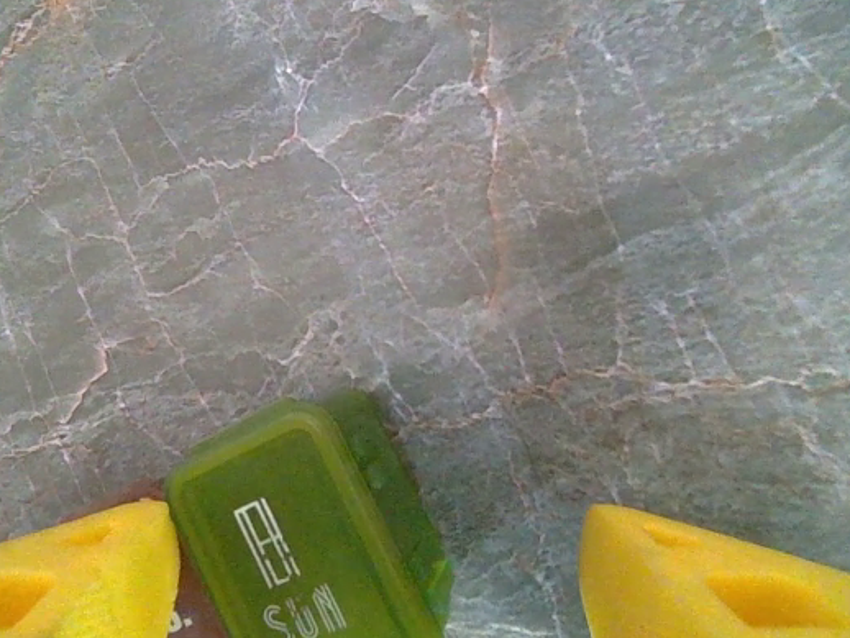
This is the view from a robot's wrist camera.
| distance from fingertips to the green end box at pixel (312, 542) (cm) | 1.2 |
